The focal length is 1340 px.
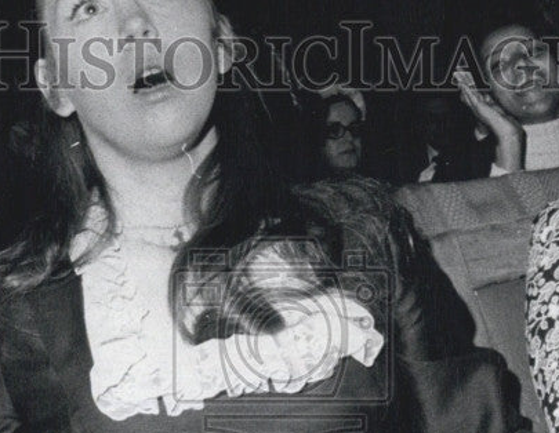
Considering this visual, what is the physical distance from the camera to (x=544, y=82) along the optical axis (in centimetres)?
261

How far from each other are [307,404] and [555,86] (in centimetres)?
78

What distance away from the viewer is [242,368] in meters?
2.48

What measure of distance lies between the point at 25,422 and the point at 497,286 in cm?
93

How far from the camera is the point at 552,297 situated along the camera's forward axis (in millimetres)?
2501

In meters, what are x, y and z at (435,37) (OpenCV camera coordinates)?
(0.30, -0.34, 2.61)

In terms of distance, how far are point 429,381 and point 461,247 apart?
10.4 inches

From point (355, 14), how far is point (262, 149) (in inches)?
12.4

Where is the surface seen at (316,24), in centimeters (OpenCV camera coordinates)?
(7, -37, 261)

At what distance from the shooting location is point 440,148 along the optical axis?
2.59 m

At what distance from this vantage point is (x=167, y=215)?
2562 millimetres

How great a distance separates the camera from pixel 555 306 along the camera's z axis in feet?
8.17

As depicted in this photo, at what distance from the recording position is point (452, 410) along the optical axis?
2.50 m

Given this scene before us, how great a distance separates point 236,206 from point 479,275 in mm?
482

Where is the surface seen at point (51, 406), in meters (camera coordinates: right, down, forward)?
(-0.43, 0.35, 2.49)

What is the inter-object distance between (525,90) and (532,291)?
15.4 inches

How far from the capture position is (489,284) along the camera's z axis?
8.39 ft

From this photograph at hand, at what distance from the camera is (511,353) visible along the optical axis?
2.53 m
